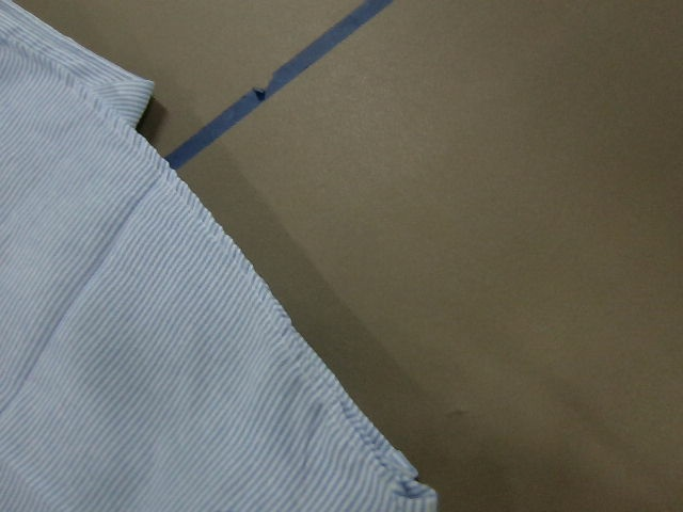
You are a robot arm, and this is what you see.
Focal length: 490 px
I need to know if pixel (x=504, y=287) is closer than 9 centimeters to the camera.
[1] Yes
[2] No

2

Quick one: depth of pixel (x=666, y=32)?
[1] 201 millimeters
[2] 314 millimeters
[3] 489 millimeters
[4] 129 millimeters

1

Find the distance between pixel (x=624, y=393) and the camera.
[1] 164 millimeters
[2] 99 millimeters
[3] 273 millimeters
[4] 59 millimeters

1

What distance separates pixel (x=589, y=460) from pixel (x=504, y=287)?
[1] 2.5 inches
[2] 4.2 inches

1

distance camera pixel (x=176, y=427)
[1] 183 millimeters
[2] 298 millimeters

1

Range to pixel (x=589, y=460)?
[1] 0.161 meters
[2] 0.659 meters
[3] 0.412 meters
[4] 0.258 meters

1

